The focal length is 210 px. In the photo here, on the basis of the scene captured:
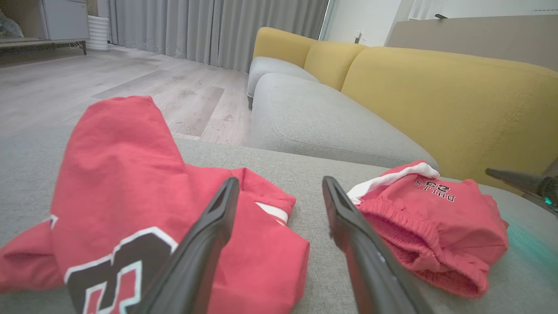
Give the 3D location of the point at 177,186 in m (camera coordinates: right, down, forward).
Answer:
(-0.059, 0.012, 0.124)

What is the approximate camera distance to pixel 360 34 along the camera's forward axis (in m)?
1.973

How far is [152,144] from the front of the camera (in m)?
0.144

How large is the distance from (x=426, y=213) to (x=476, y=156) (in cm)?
62.8

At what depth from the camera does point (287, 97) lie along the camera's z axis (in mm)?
819

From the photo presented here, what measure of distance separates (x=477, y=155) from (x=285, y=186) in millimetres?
680

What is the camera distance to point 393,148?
0.618 m

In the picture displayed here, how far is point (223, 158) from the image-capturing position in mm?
291

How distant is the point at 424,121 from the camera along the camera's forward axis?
79.5cm

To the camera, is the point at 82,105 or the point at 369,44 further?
the point at 369,44

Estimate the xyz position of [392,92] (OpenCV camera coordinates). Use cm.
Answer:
(53.8, -35.1, 99.5)

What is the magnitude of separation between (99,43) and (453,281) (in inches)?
131.66

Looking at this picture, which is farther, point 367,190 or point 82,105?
point 82,105

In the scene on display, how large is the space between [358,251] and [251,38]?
3.570m

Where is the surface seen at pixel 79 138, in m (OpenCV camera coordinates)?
(-0.128, -0.018, 0.132)

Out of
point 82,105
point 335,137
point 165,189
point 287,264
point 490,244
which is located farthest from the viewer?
point 82,105

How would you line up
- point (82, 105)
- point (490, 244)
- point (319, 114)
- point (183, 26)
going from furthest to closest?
point (183, 26)
point (82, 105)
point (319, 114)
point (490, 244)

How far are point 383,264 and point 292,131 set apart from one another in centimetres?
51.6

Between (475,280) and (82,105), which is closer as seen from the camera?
(475,280)

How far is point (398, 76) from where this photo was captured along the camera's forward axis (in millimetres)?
985

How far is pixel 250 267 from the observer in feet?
0.410

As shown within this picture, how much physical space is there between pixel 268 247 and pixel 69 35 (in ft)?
9.041

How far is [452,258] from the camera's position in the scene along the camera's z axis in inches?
6.55
